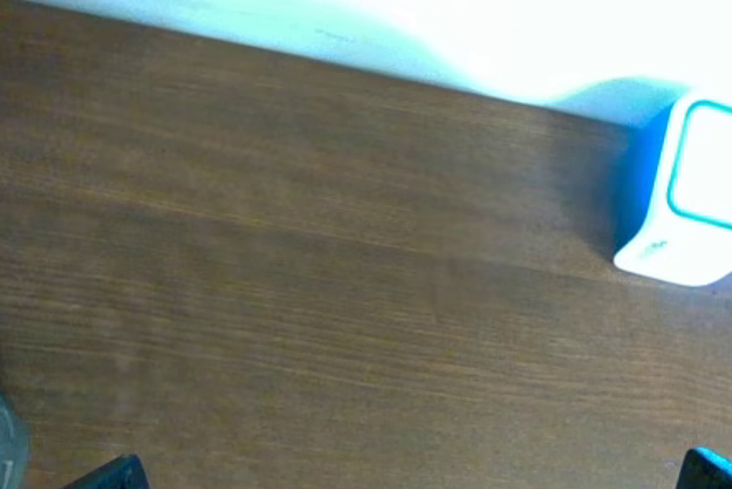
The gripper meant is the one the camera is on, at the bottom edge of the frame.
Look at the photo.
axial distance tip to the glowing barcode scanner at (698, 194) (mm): 305
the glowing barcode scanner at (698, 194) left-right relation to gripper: right
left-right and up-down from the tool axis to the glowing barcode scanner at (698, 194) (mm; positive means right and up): (200, -33)
